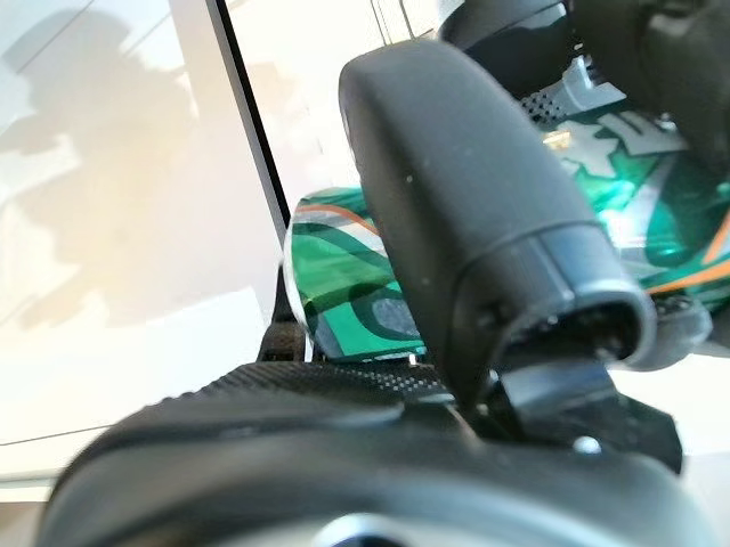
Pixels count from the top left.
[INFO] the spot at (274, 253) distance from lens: 10.4 in.
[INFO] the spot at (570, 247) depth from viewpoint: 1.9 in.
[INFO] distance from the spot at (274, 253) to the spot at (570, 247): 9.3 in.
